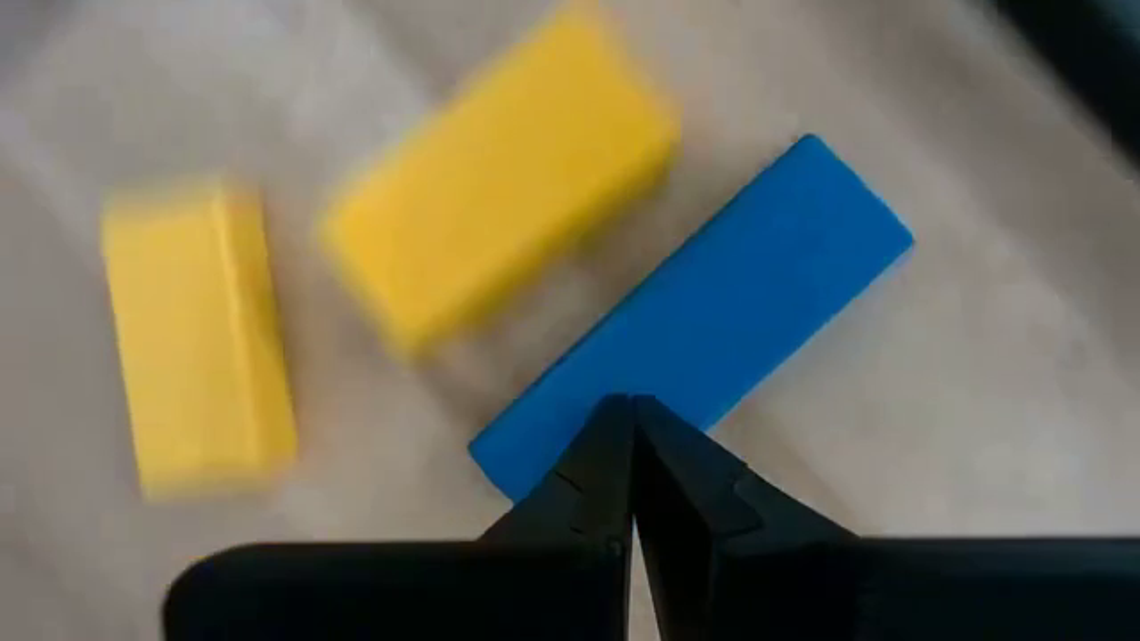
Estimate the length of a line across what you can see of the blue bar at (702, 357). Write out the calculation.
Real span ≈ 2.6 cm
Edges: (638, 287), (740, 399)
Span in the image = sqrt((740 - 638)^2 + (399 - 287)^2) = 151 px
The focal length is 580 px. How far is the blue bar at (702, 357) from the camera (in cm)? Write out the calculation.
Depth = focal length * real span / span in the image = 580 * 2.6 / 151 = 10.0 cm
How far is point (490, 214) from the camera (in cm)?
9.0
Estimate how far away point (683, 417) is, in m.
0.101
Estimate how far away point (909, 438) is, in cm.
11.3
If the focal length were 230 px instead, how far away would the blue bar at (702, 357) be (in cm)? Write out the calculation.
Depth = focal length * real span / span in the image = 230 * 2.6 / 151 = 4.0 cm
